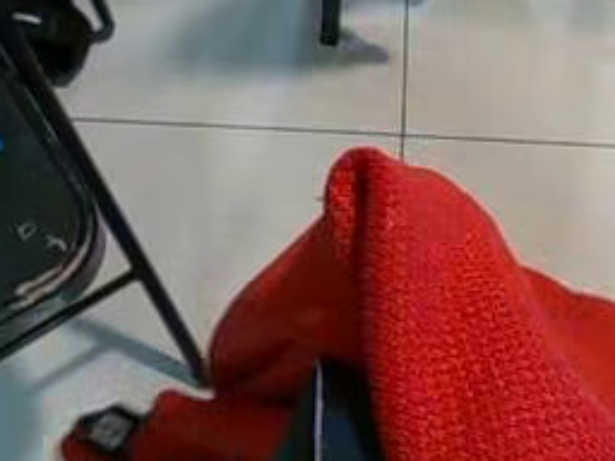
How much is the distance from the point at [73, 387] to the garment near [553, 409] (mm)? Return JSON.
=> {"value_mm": 1052}
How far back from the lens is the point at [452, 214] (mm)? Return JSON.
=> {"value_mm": 94}
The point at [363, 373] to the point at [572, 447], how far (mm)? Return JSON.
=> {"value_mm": 19}
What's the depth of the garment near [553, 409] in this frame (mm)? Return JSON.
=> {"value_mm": 76}
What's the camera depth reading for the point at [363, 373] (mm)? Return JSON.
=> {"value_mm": 84}
